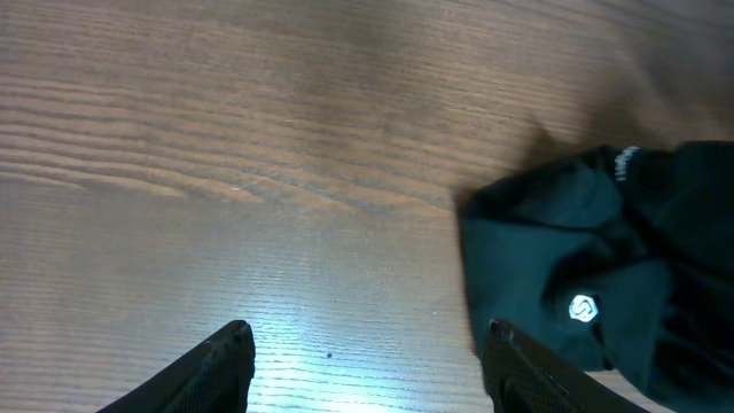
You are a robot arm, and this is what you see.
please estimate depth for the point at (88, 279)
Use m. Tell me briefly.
0.283 meters.
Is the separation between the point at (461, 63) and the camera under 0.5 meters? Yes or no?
Yes.
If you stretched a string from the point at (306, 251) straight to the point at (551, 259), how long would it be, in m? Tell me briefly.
About 0.193 meters.
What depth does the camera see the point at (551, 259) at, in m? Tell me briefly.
Estimated at 0.288 meters.
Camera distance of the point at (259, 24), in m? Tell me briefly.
Roughly 0.307 meters from the viewpoint.
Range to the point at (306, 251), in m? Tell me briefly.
Maybe 0.306 meters.
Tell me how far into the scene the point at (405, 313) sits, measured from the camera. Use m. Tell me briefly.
0.315 meters or so.
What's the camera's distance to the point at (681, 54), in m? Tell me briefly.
About 0.361 meters.
